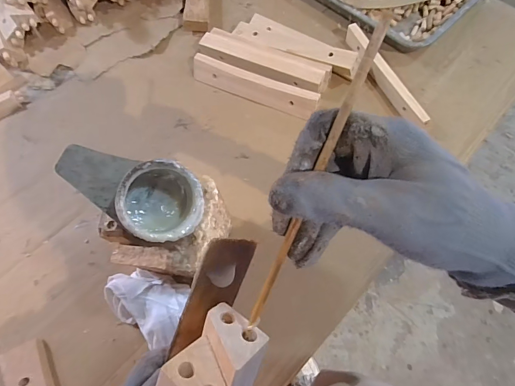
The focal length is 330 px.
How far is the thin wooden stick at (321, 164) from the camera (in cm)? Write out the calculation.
Edge pixels: (389, 10), (248, 329)
Real size ~ 18.1 cm
Size in pixels = sqrt((389 - 248)**2 + (329 - 10)**2) = 349 px
Depth = focal length * real size / size in pixels = 330 * 18.1 / 349 = 17.1 cm
